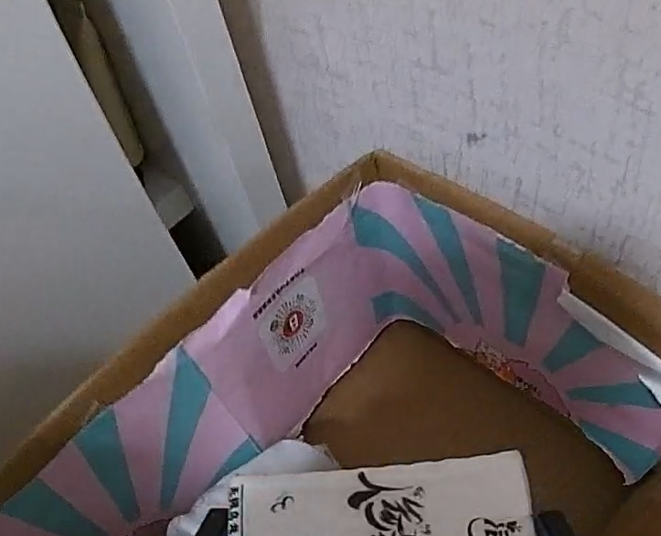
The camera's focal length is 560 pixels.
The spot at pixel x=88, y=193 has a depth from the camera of 22 centimetres.
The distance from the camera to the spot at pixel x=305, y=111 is 21 centimetres.
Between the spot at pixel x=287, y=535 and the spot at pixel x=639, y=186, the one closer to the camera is the spot at pixel x=287, y=535.
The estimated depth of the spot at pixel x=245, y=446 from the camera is 21 centimetres.
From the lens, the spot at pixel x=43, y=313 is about 23 centimetres away.
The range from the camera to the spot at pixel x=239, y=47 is 22 centimetres.
